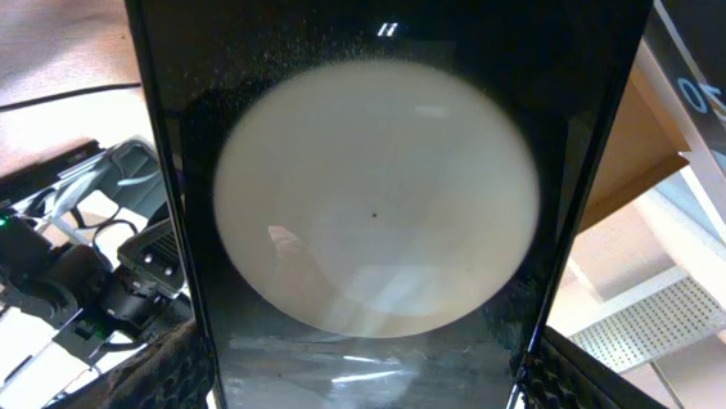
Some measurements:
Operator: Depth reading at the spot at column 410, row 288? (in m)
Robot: Approximately 0.076 m.
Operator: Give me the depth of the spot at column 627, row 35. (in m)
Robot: Approximately 0.056 m.
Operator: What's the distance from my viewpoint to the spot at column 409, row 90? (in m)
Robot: Approximately 0.060 m.
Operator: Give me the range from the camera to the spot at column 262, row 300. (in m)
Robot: Approximately 0.080 m.
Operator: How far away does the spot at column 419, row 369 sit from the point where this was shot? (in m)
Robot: Approximately 0.088 m.
